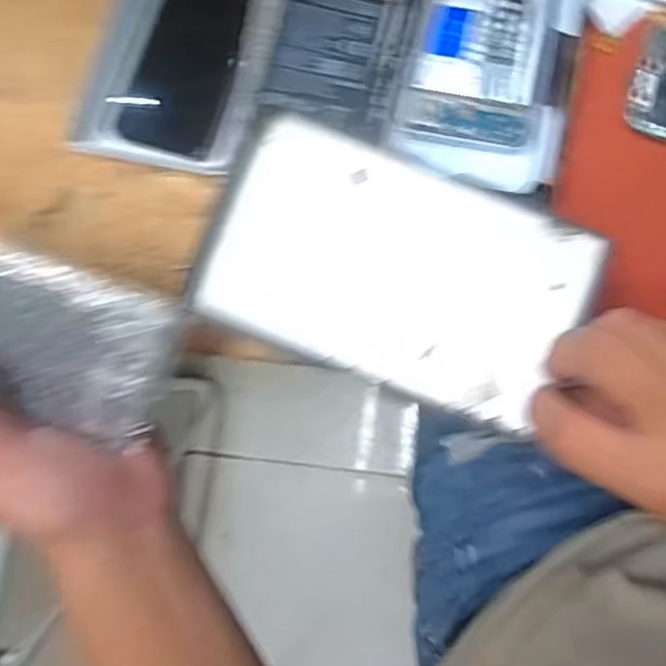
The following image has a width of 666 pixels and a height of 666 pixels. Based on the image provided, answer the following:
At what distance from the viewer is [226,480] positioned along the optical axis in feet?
3.760

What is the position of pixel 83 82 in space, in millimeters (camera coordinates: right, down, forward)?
(-144, -155, 433)

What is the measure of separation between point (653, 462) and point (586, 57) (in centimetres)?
25.0

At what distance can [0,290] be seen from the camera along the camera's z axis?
0.368 m

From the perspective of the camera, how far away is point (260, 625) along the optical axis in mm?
1120

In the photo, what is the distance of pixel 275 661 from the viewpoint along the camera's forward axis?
1108 mm

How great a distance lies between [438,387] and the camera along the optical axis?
12.79 inches

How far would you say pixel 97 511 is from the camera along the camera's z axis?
14.82 inches

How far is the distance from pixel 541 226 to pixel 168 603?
0.263m

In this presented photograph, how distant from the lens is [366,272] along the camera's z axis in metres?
0.330

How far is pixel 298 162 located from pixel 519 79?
0.429ft

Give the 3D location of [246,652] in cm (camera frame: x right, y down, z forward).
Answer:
(-3.6, 16.3, 42.5)

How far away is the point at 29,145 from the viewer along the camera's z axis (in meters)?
0.459

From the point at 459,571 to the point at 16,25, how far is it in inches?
19.15

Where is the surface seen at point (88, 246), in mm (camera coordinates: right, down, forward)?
(-138, -58, 449)

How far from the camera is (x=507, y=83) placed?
344 millimetres
